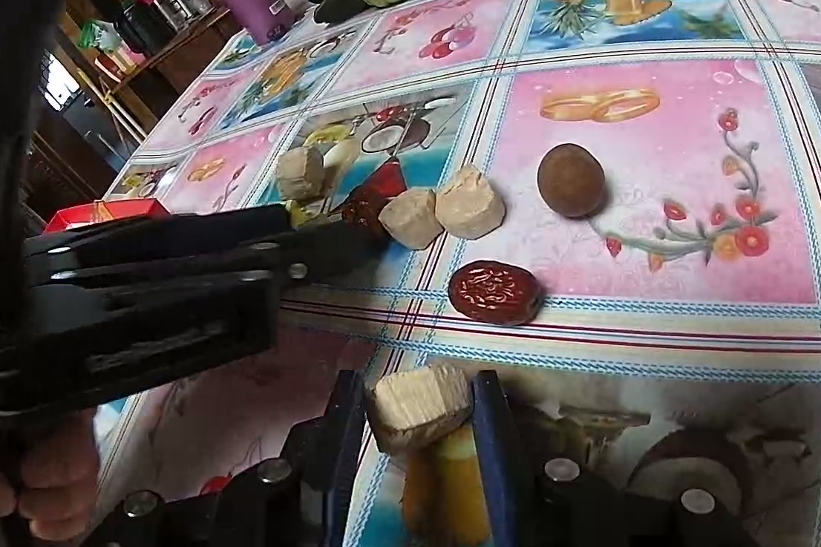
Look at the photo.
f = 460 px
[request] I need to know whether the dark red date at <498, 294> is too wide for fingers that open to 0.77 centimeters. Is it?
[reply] Yes.
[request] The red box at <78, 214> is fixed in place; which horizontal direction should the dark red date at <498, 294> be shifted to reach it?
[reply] left
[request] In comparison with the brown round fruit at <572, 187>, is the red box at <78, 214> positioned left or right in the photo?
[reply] left
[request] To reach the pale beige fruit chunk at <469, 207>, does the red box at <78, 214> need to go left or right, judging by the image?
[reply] right
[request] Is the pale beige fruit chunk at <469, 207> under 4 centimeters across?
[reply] Yes.
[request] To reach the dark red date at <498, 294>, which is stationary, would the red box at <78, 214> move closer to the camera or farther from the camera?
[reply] closer
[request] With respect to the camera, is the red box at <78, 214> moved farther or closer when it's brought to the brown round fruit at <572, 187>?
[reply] closer
